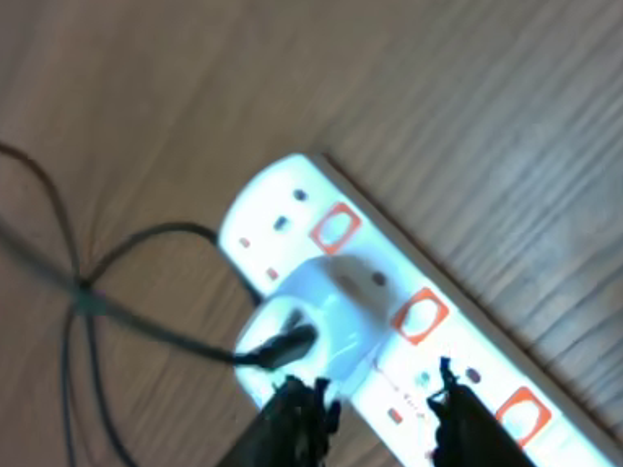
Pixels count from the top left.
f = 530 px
whats closer to the camera the surface at (93,254) or the socket at (425,324) The closer one is the socket at (425,324).
Distance from the surface at (197,85) to the socket at (425,324)? Straight line: 200 millimetres.
Is the surface at (197,85) nearer than 200 millimetres to the camera or not? (yes/no) No
